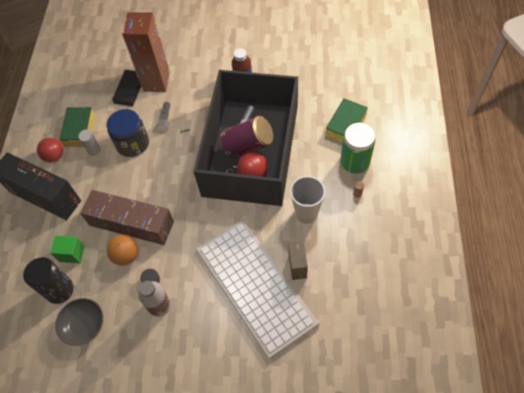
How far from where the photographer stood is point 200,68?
1.54 metres

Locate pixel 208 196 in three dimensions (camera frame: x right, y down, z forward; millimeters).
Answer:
(-129, -1, 1331)

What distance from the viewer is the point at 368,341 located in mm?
1158

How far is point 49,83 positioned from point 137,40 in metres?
0.36

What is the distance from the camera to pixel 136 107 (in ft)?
4.87

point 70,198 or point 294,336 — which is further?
point 70,198

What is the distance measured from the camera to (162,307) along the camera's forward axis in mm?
1169

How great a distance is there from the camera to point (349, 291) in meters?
1.21

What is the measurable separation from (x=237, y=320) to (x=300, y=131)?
1.688 ft

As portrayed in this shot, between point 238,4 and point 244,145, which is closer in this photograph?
point 244,145

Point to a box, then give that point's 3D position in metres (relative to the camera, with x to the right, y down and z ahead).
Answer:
(127, 89), at (-0.363, -0.288, 1.489)

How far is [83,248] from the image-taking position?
128.9 cm

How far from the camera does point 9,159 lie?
130.0cm

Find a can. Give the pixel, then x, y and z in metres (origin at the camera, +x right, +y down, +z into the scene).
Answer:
(246, 137), at (-0.035, -0.138, 1.284)

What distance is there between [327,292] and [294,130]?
439mm

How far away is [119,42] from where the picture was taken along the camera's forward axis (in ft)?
5.25

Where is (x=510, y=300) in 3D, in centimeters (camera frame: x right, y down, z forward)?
(81.6, 34.3, 181.1)

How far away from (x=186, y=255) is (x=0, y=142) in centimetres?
134.2

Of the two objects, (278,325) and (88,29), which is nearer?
(278,325)
